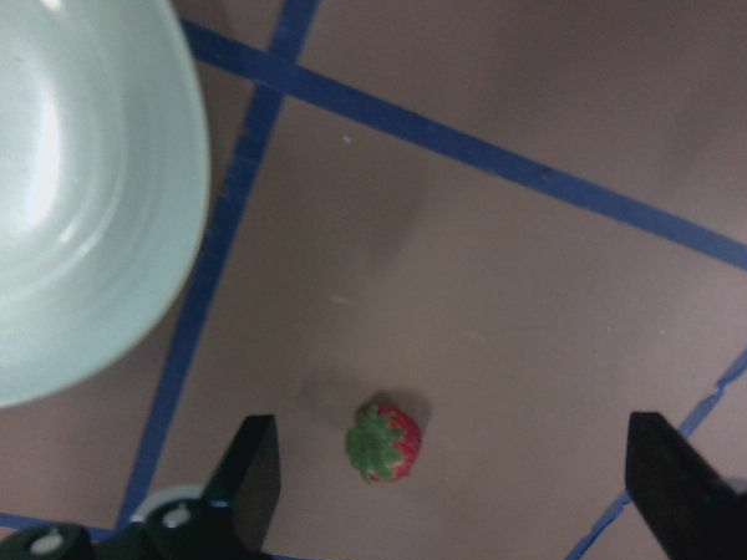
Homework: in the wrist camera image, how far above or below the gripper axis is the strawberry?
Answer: 0.039 m down
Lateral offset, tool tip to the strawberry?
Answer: 0.023 m left
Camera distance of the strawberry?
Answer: approx. 0.237 m
